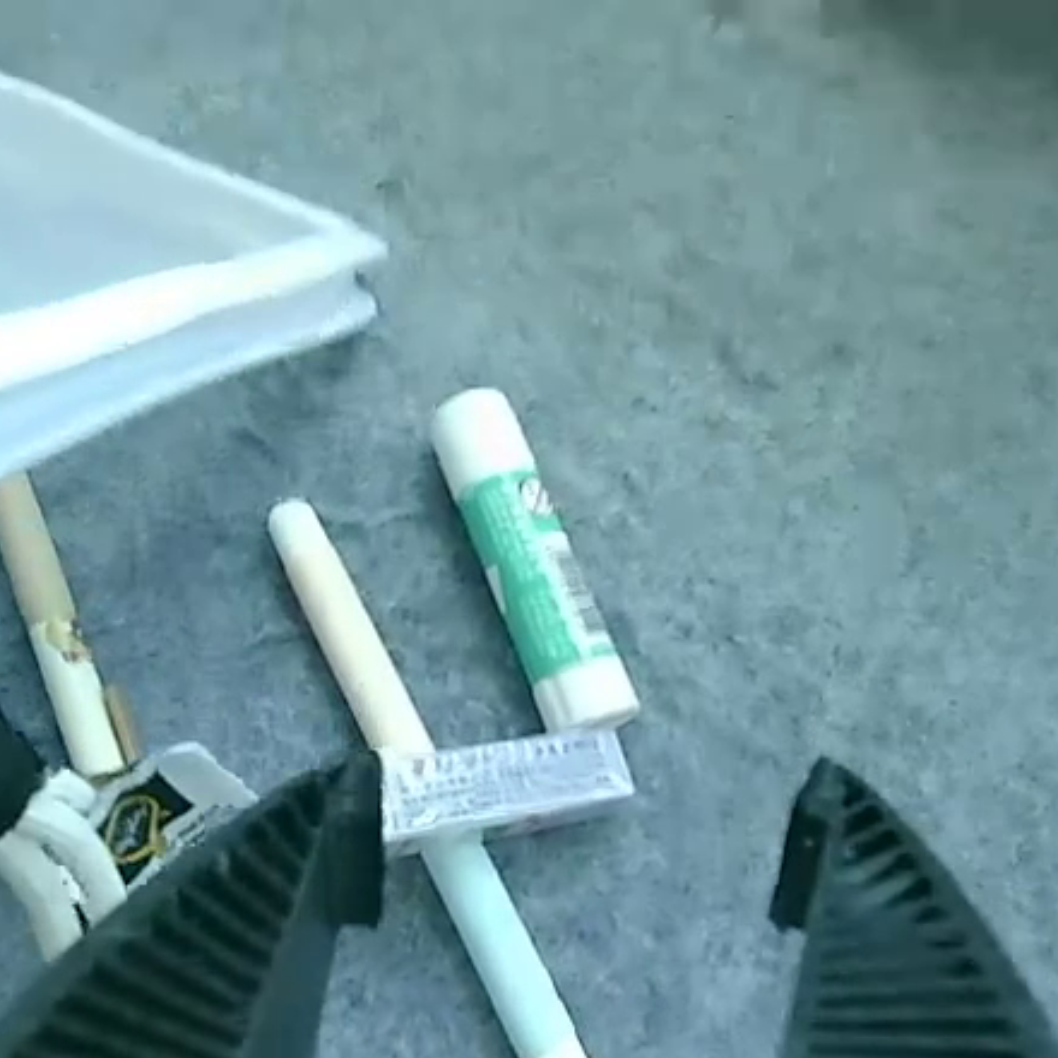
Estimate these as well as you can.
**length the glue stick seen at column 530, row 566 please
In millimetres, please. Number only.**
83

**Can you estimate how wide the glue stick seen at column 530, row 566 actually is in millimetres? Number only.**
19

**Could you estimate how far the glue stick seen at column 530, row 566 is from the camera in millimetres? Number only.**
234

